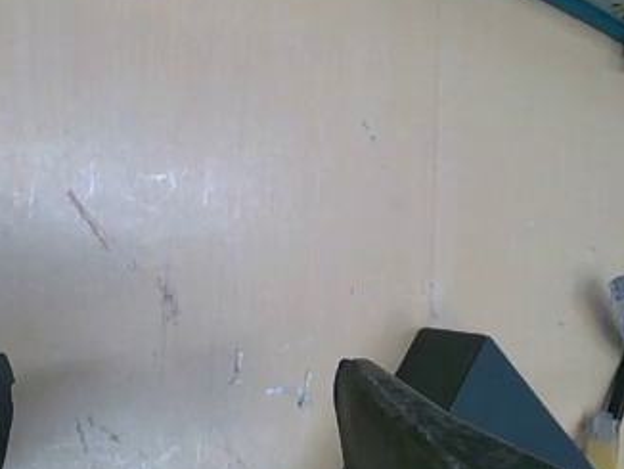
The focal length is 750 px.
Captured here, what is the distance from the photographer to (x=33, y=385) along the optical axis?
159 mm

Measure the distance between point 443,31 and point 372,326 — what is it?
0.319 feet

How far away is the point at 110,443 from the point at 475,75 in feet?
0.559

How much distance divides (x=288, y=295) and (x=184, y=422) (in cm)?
4.6

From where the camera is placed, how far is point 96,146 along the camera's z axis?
6.70 inches

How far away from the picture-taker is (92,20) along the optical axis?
0.557 ft

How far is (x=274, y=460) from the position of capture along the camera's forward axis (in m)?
0.206

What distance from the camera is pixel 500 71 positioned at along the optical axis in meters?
0.272

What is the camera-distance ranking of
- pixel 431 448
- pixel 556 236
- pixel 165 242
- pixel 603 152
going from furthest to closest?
pixel 603 152, pixel 556 236, pixel 165 242, pixel 431 448

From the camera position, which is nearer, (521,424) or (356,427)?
(356,427)

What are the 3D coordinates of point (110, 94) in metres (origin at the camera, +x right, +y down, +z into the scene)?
(-0.047, -0.033, 0.173)

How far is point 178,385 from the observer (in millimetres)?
185

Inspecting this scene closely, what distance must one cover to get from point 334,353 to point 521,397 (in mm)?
65

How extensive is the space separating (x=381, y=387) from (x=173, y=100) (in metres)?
0.095

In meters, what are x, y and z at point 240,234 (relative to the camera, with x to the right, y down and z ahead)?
(-0.019, 0.000, 0.198)

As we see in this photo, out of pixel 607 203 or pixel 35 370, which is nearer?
pixel 35 370

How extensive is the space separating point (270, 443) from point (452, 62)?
135 millimetres

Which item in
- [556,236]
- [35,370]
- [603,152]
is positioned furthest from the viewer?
[603,152]

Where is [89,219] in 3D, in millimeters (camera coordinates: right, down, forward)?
(-52, -4, 169)

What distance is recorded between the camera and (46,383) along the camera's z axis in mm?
161

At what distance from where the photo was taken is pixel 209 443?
0.628ft

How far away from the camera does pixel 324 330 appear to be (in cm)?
21.8

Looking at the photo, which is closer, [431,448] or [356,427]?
[431,448]
